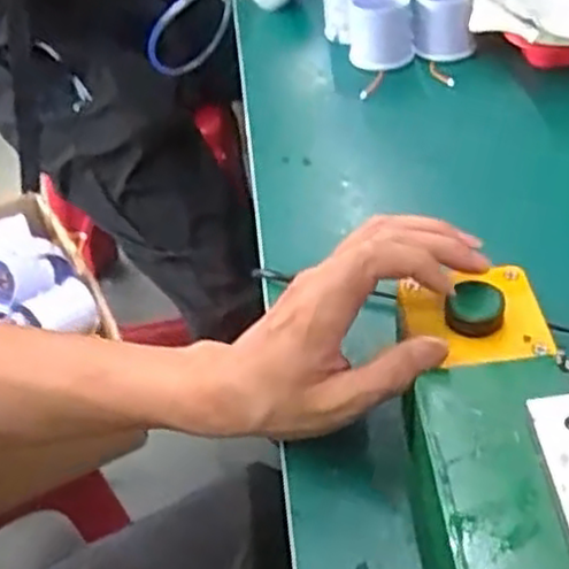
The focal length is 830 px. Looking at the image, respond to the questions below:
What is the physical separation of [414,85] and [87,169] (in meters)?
0.518

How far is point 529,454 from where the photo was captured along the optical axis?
333 mm

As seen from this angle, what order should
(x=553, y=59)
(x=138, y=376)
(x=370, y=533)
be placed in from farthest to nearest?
(x=553, y=59), (x=138, y=376), (x=370, y=533)

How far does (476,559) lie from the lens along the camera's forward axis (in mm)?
306

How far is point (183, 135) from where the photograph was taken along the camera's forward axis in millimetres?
1090

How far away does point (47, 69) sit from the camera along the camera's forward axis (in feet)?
3.340

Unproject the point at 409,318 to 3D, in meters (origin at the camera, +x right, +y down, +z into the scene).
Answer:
(0.062, 0.017, 0.408)

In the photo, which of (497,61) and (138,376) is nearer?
(138,376)

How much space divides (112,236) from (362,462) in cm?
73.7

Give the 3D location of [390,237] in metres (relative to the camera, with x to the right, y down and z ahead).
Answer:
(0.050, -0.022, 0.384)

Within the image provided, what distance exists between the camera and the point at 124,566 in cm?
59.6

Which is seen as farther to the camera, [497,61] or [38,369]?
[497,61]

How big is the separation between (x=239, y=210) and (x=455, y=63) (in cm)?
43.1

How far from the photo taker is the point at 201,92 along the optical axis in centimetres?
112.6

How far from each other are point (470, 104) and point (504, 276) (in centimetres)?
30.3

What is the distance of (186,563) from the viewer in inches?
23.93

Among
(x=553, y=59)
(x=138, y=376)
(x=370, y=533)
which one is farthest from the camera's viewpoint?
(x=553, y=59)

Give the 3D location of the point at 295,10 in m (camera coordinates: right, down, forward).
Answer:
(0.012, -0.266, 0.802)

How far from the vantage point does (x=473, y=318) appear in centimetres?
38.5

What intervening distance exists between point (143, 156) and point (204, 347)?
67.8 centimetres

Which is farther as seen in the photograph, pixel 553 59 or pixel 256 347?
pixel 553 59

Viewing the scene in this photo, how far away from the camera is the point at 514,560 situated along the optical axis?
0.302 metres

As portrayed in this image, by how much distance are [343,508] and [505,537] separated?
105 mm
